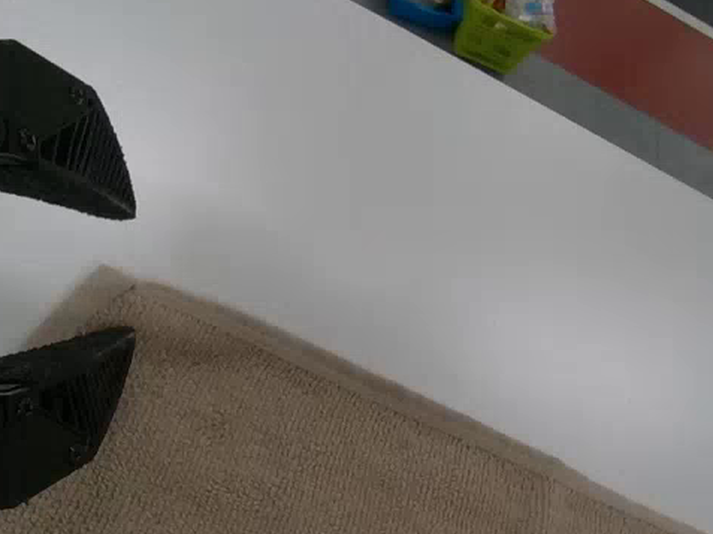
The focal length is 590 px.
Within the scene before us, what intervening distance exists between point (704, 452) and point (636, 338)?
0.060m

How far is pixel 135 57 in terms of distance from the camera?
0.892 ft

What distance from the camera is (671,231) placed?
35.5 centimetres

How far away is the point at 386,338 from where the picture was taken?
0.246 m

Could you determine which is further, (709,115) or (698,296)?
(709,115)

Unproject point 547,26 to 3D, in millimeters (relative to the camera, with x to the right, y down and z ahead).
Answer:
(540, -681, 1676)

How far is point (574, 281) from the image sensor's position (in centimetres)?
30.4

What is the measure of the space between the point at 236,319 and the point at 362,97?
15.0 centimetres

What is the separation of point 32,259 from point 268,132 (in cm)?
12.0

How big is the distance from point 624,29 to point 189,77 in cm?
249.8

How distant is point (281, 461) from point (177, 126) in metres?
0.153

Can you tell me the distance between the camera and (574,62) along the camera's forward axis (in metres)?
2.065

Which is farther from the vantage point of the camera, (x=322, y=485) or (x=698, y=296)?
(x=698, y=296)

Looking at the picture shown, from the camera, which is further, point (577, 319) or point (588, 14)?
point (588, 14)

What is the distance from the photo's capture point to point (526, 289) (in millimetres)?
289

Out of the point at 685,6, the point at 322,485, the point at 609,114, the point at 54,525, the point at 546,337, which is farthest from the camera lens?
the point at 685,6

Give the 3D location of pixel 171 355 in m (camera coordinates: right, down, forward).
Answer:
(-0.067, 0.032, 0.208)

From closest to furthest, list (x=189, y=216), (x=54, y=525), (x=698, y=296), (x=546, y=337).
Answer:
(x=54, y=525) → (x=189, y=216) → (x=546, y=337) → (x=698, y=296)

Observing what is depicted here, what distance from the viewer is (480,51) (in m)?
1.790

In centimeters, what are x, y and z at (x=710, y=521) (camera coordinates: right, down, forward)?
(15.6, 11.2, 26.0)

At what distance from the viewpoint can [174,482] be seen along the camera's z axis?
18.7 cm

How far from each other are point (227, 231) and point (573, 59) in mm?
2123

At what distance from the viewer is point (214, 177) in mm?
255
